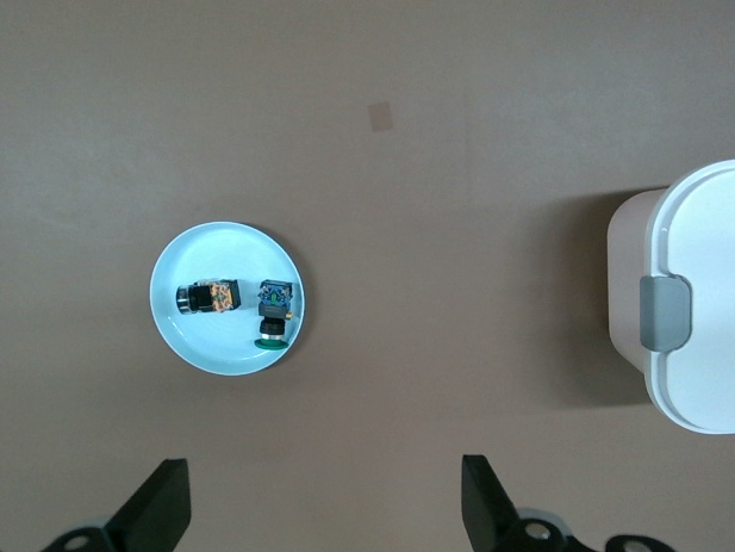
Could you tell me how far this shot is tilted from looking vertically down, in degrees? 9
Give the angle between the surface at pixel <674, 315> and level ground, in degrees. 1
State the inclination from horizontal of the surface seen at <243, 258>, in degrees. 2
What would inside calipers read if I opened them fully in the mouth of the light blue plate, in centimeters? 17
